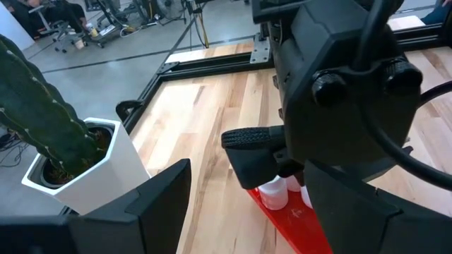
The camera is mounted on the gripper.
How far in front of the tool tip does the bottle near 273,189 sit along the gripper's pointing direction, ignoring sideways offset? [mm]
163
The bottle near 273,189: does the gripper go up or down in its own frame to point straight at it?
down
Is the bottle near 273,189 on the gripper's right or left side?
right
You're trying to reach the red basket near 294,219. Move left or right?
right
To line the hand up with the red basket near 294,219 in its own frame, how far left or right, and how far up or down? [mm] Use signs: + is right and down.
(85, 180)
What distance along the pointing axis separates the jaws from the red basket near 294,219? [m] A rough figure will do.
0.17
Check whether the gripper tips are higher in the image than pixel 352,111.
no
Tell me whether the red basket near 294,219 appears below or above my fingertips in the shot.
below
